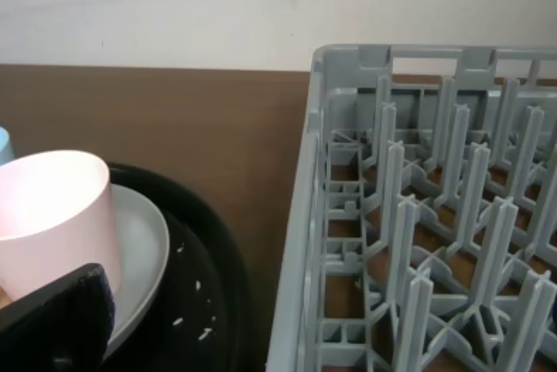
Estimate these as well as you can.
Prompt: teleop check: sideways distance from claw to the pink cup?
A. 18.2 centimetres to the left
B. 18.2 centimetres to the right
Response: A.

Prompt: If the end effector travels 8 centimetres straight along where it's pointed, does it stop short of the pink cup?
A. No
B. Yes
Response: B.

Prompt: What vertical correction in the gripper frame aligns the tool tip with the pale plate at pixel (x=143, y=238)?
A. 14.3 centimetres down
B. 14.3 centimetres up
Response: A.

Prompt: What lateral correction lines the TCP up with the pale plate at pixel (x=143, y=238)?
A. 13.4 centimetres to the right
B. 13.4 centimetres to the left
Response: B.

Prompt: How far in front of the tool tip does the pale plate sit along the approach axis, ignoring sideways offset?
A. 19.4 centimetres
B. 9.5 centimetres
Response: A.

